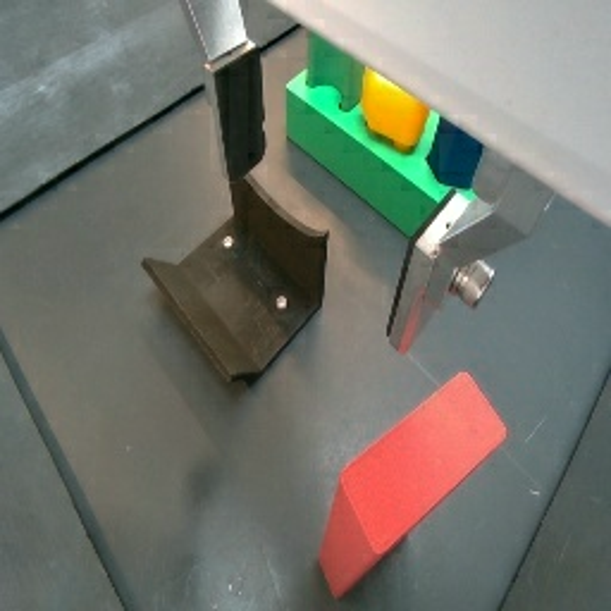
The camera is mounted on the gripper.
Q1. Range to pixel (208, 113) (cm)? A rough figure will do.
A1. 47 cm

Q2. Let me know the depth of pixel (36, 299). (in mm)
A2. 346 mm

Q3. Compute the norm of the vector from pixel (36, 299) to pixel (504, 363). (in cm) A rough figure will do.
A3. 43 cm

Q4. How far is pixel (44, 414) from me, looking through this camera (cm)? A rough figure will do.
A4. 30 cm

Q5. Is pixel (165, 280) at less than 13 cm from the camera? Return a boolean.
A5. false

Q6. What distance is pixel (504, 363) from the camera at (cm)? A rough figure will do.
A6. 32 cm

